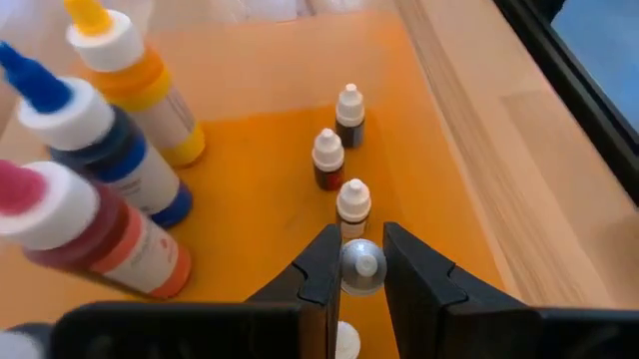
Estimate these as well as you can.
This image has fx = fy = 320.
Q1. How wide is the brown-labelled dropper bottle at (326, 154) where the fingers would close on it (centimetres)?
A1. ~1.8 cm

